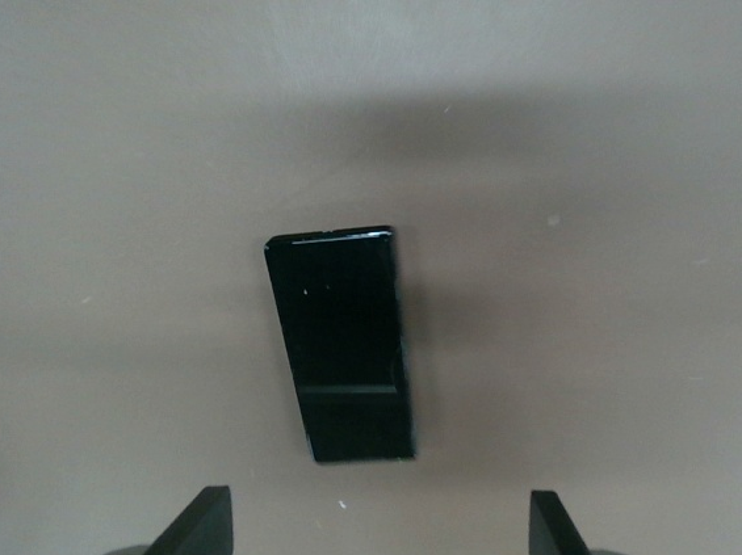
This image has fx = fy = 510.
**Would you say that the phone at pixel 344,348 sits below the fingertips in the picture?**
no

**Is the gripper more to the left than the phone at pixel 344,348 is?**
no

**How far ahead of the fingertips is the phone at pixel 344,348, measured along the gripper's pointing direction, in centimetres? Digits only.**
14.9

